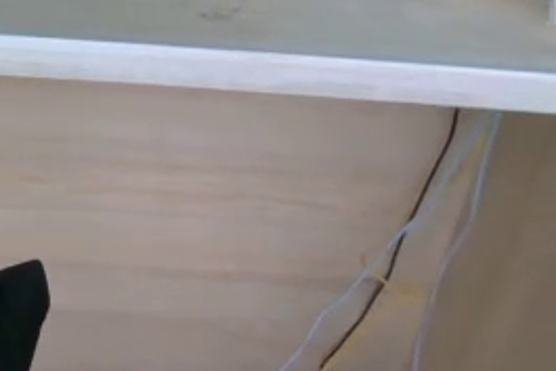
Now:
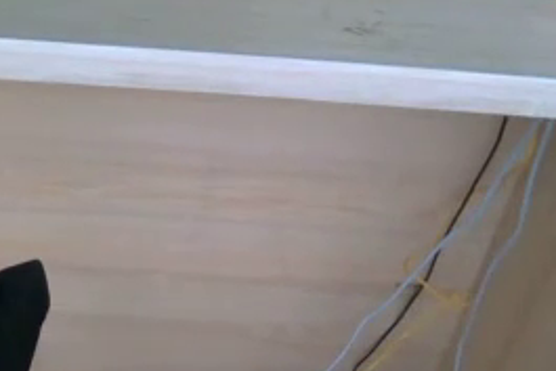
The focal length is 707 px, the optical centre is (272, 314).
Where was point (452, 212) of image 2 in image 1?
[409, 207]
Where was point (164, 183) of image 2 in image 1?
[122, 178]
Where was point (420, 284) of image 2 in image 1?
[379, 279]
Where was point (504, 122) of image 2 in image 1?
[456, 117]
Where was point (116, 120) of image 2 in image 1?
[70, 115]
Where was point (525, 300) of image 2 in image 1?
[478, 295]
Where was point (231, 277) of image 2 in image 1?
[194, 273]
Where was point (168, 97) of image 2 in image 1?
[121, 92]
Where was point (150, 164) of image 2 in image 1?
[106, 159]
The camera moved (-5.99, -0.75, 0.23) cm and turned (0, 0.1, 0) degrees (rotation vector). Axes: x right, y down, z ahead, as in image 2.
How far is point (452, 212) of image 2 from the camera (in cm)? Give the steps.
In image 1: (409, 207)
Lens distortion: small
Corrected for the turn = (409, 207) rotated by (0, -0.1, 0) degrees = (408, 207)
Shift in x = 408 - 452 = -44 px
Pixels from centre = 408 - 272 = 136 px
Depth = (focal length · move right - pixels from centre · move ahead) / shift = (707 · (-5.99) - 136 · 0.23) / (-44) = (-4234.93 - 31.28) / (-44) = -4266.21 / (-44) = 97.0 cm
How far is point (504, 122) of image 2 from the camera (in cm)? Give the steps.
In image 1: (456, 117)
Lens distortion: small
Corrected for the turn = (456, 117) rotated by (0, -0.1, 0) degrees = (455, 117)
Shift in x = 455 - 504 = -49 px
Pixels from centre = 455 - 272 = 183 px
Depth = (focal length · move right - pixels from centre · move ahead) / shift = (707 · (-5.99) - 183 · 0.23) / (-49) = (-4234.93 - 42.09) / (-49) = -4277.02 / (-49) = 87.3 cm
